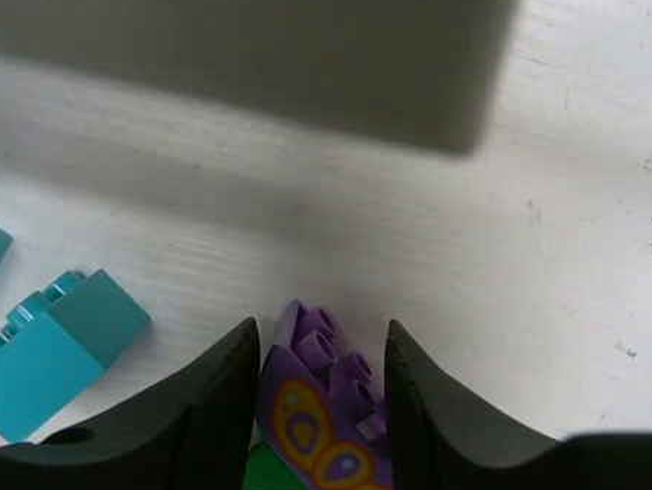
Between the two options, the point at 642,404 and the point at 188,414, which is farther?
the point at 642,404

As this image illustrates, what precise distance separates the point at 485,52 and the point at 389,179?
0.038 meters

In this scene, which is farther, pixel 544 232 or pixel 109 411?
pixel 544 232

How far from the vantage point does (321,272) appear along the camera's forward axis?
0.503 feet

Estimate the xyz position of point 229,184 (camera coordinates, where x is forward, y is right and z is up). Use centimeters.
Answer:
(14.8, -2.5, 1.5)

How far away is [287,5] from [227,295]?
0.074m

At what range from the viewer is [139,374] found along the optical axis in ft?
0.533

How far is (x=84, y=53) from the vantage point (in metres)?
0.141

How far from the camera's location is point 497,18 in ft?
0.448

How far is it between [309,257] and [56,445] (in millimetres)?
89

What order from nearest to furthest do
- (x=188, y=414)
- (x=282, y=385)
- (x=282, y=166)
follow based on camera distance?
(x=188, y=414), (x=282, y=385), (x=282, y=166)

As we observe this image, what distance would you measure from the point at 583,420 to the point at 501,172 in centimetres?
7.8

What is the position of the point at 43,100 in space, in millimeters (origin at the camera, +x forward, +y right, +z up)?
(144, -70, 35)

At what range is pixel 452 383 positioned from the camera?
0.329ft

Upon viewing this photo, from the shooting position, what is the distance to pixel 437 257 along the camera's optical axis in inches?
5.96

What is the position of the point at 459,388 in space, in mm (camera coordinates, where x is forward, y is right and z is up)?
(99, 23, -25)

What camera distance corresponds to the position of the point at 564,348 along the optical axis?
157 millimetres

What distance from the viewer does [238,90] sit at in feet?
0.468

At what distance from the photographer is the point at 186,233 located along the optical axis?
0.498 feet

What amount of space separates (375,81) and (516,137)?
0.124 ft

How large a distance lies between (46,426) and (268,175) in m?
0.100

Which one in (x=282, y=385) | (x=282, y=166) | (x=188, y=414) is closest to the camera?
(x=188, y=414)

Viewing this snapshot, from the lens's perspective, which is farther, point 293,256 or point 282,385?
point 293,256
